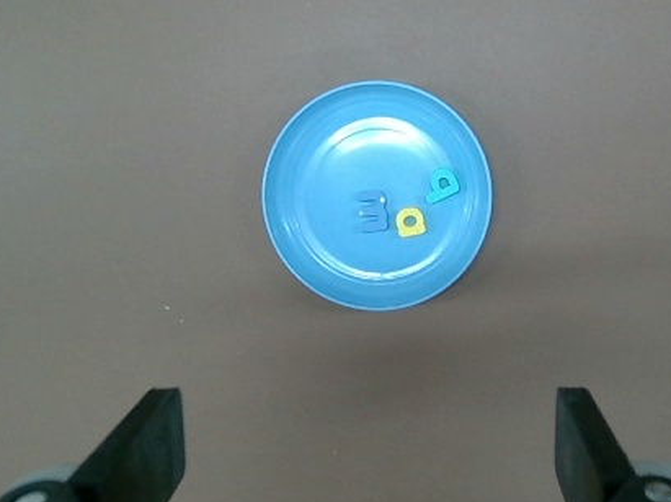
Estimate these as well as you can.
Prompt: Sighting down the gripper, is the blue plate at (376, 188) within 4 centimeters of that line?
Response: Yep.

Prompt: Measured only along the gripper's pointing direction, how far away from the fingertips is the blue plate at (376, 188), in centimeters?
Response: 39.5

